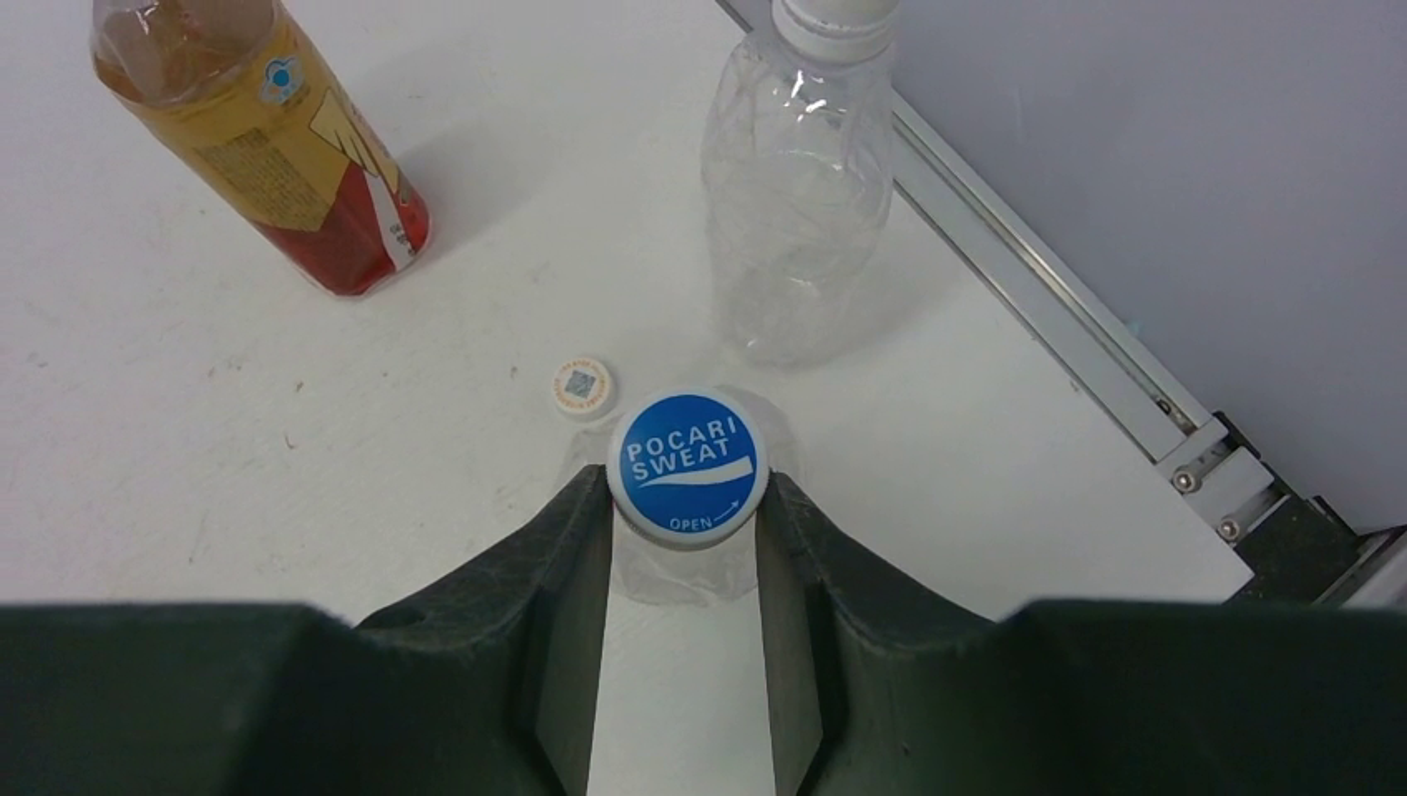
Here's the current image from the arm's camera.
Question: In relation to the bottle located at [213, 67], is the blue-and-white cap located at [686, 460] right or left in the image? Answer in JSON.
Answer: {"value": "right"}

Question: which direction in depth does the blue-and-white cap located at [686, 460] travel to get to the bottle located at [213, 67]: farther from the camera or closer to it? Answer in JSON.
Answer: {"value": "farther"}

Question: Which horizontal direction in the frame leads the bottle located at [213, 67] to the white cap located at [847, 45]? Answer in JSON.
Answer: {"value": "right"}

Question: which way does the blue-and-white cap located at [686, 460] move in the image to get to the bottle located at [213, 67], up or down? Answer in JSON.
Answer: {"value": "up"}

